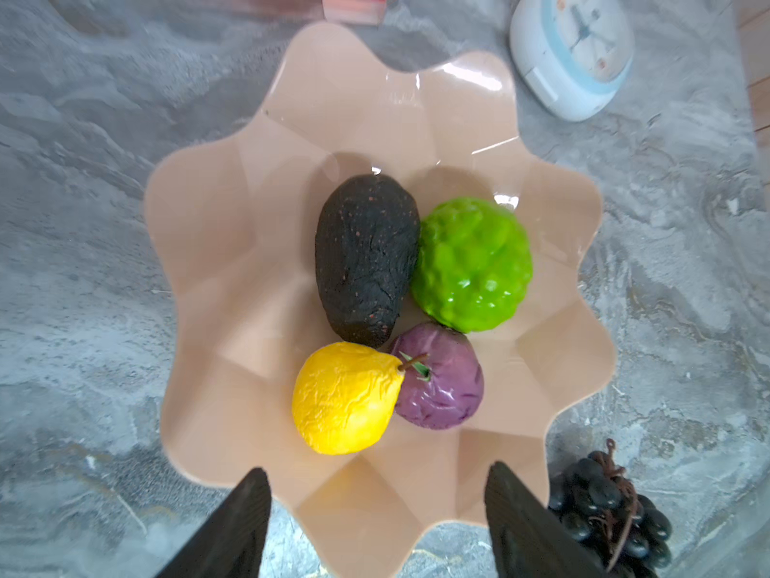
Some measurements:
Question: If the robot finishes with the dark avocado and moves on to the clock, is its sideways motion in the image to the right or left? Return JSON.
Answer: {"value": "right"}

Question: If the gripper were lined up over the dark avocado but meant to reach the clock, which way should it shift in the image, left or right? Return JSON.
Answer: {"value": "right"}

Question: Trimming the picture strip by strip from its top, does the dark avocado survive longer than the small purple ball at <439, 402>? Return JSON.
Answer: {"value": "no"}

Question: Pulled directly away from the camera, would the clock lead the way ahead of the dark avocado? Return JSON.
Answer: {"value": "yes"}

